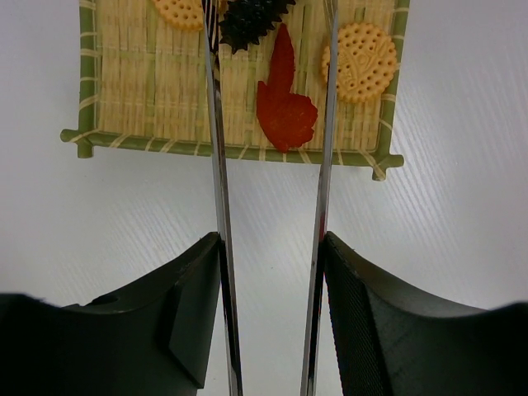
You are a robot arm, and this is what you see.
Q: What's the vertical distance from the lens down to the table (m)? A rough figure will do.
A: Approx. 0.24 metres
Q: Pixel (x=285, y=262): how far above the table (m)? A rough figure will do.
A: Approx. 0.00 metres
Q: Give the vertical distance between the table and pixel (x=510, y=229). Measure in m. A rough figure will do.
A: Approx. 0.00 metres
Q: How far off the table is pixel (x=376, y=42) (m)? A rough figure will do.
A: Approx. 0.02 metres
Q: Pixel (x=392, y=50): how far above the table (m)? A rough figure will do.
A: Approx. 0.02 metres
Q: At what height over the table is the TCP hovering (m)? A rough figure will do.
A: Approx. 0.10 metres
